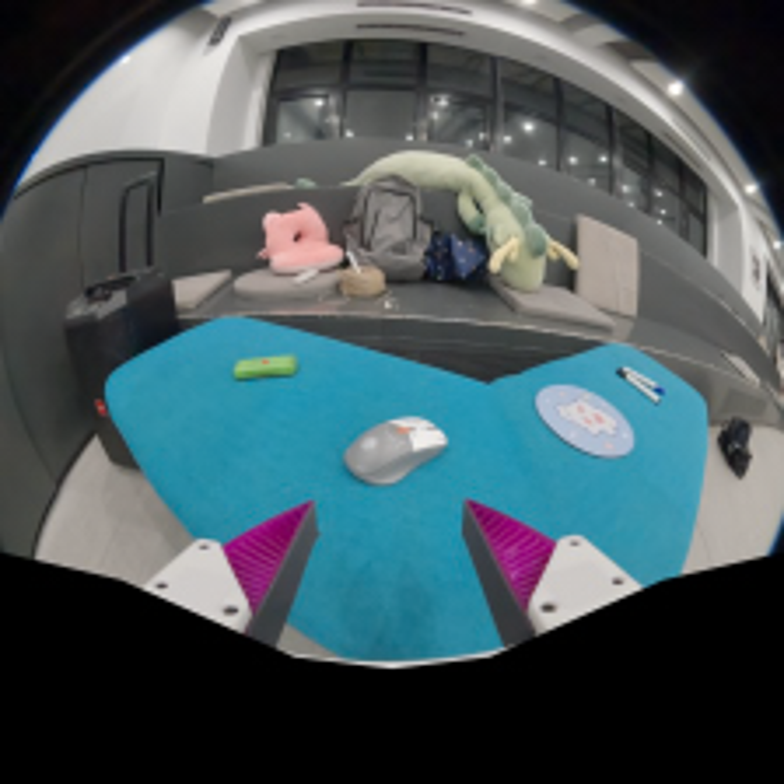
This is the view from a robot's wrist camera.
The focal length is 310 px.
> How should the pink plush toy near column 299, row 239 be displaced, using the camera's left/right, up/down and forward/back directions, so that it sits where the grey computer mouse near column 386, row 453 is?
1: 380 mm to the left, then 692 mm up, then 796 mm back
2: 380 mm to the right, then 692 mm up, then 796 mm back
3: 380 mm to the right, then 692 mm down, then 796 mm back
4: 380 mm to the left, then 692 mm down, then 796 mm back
3
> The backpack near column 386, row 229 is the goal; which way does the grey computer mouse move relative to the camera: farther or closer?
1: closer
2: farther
2
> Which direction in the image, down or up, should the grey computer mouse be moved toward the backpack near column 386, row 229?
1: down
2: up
2
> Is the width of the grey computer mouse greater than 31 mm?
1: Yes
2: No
1
